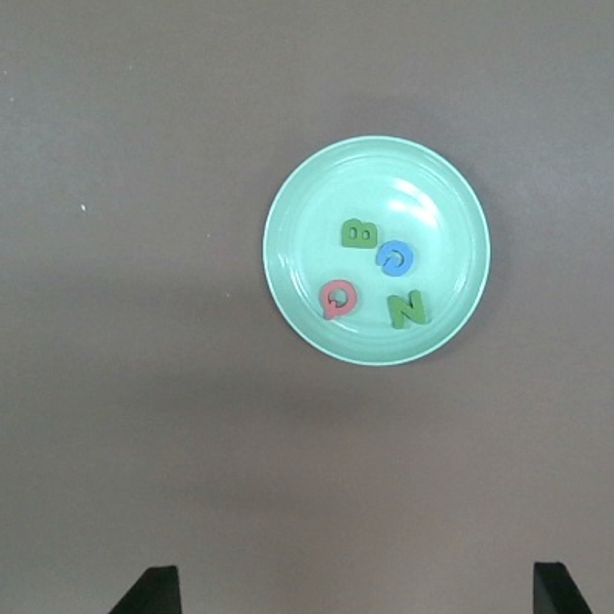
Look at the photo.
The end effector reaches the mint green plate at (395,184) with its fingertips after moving 0.01 m right, 0.17 m up and 0.39 m forward.
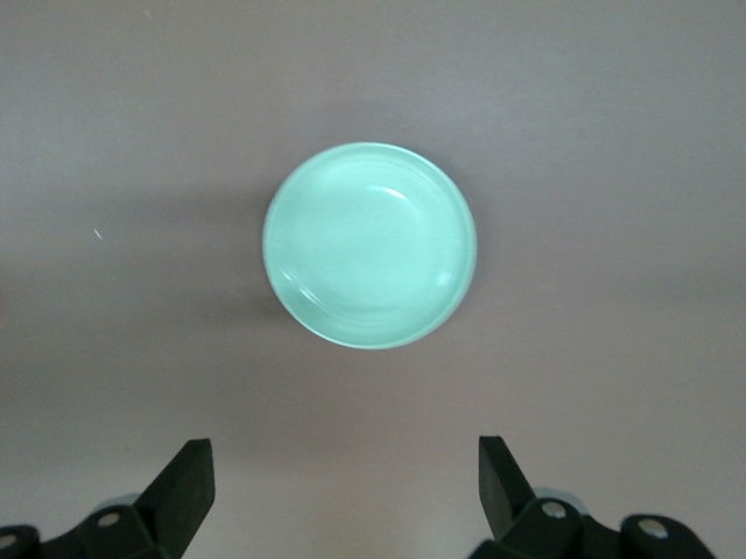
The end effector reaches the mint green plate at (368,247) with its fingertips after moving 0.01 m right, 0.06 m up and 0.29 m forward.
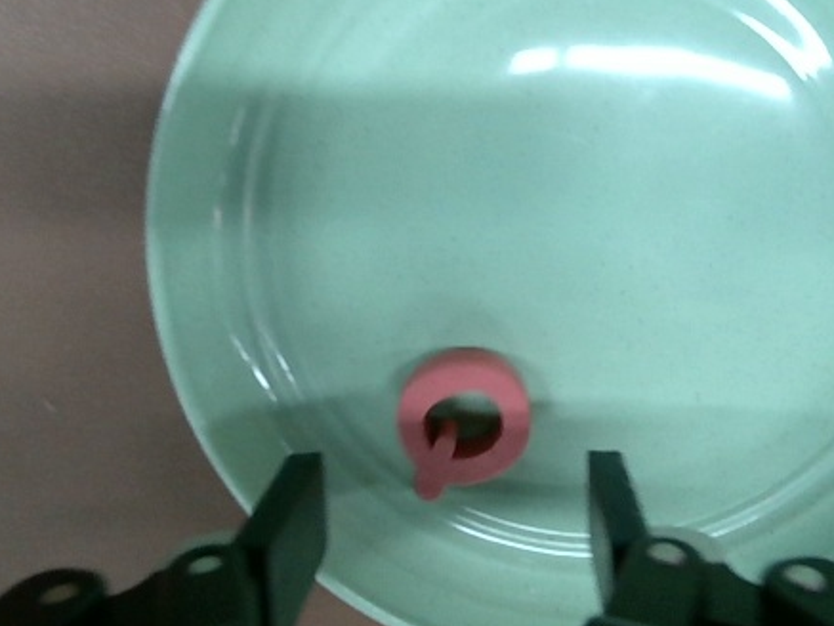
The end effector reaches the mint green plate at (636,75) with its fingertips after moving 0.04 m right, 0.09 m up and 0.01 m forward.
